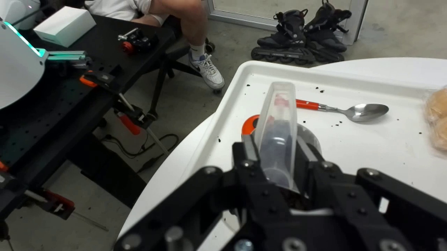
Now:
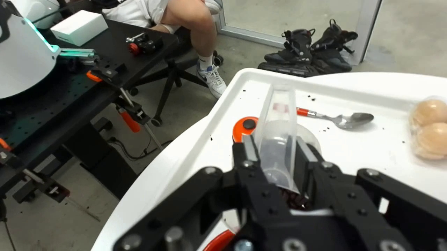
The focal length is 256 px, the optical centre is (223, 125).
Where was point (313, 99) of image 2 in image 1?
[321, 90]
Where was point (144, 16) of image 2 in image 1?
[130, 7]
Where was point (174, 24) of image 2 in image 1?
[163, 13]
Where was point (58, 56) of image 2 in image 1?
[47, 61]
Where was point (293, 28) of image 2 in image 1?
[284, 10]
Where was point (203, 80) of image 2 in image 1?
[197, 69]
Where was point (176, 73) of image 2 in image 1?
[168, 64]
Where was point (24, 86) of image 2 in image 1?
[14, 97]
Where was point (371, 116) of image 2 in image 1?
[386, 107]
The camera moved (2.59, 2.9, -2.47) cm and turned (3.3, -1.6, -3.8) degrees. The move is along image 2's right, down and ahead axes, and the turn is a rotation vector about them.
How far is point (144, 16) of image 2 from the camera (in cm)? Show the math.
Same point in image 1: (130, 7)
Lens distortion: small
With the camera's turn undone = (130, 7) rotated by (-3.3, 1.6, 3.8) degrees = (147, 20)
Shift in y = 20 - 16 = 4 px, too small to triangulate
Depth by eye: about 151.2 cm
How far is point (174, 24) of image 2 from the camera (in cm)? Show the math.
Same point in image 1: (163, 13)
Lens distortion: small
With the camera's turn undone = (163, 13) rotated by (-3.3, 1.6, 3.8) degrees = (179, 27)
Shift in x = 179 - 174 = 5 px, too small to triangulate
Depth by eye: about 141.6 cm
